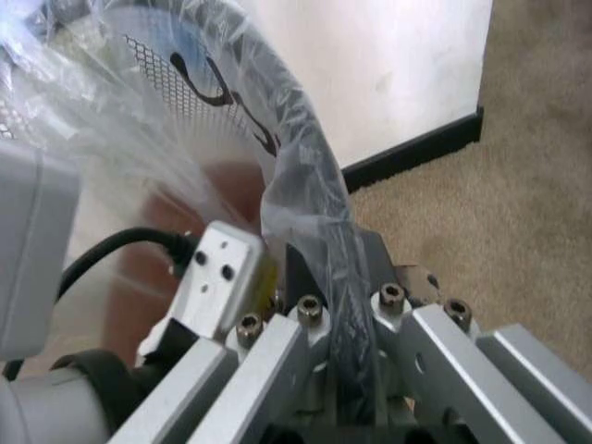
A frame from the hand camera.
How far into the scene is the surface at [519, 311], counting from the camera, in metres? Approx. 0.420 metres
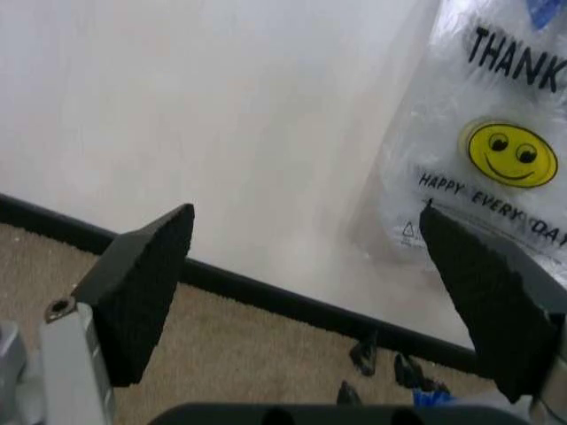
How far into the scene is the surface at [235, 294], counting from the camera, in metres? Approx. 0.587 metres
